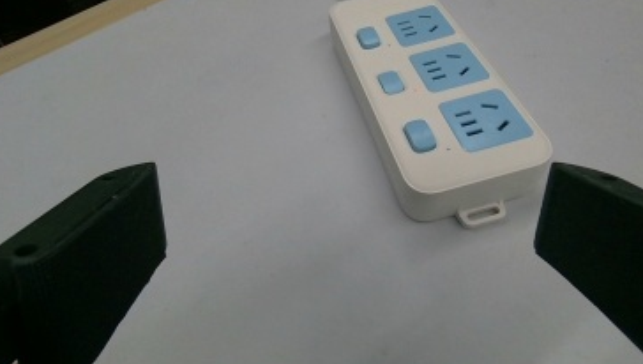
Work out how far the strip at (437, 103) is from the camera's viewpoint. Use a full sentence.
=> The distance from the camera to the strip at (437, 103) is 19.7 centimetres.
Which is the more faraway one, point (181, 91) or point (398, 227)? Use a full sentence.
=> For point (181, 91) versus point (398, 227), the deeper object is point (181, 91).
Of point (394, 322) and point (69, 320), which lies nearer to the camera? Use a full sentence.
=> In this photo, of point (394, 322) and point (69, 320), the one closer to the camera is point (69, 320).
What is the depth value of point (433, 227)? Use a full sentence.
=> From the lens, point (433, 227) is about 19.0 centimetres away.
